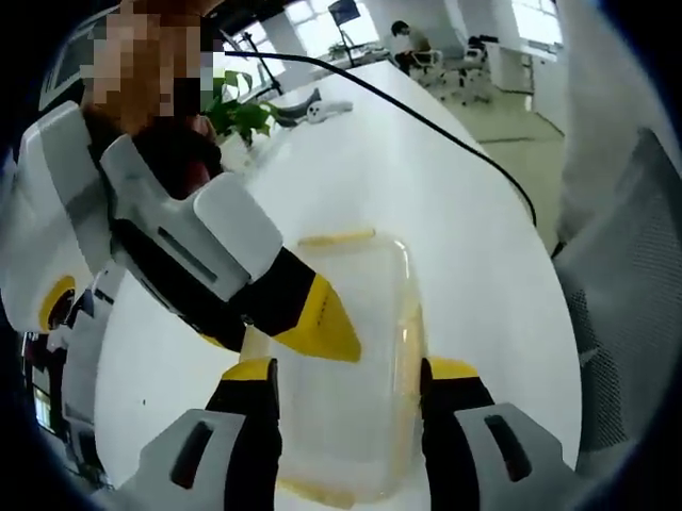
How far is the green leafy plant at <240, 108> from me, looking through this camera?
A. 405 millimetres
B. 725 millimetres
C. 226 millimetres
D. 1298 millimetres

A.

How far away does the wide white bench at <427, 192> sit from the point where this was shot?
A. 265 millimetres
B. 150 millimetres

A.

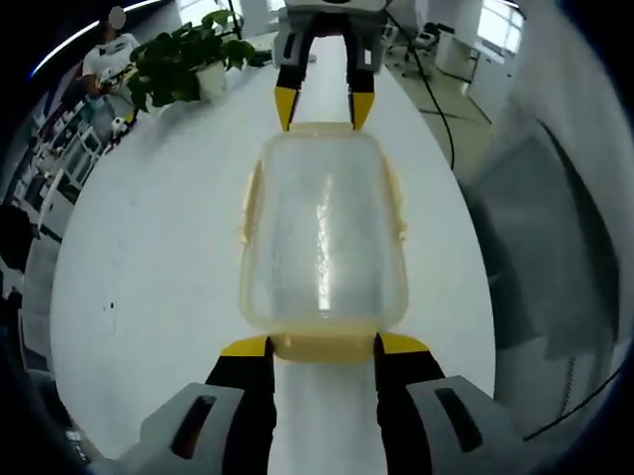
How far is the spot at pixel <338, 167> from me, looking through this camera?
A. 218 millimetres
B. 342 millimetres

A.

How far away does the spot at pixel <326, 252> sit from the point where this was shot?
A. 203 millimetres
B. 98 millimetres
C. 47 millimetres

A.

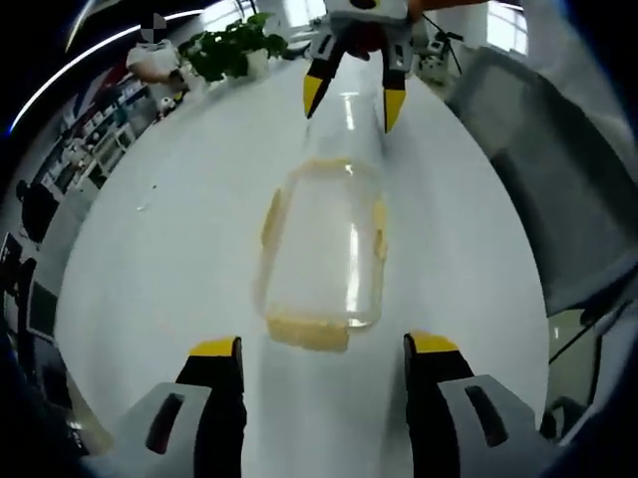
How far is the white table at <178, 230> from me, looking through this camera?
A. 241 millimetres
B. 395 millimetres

A.

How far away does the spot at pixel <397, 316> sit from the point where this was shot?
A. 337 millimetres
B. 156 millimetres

B.

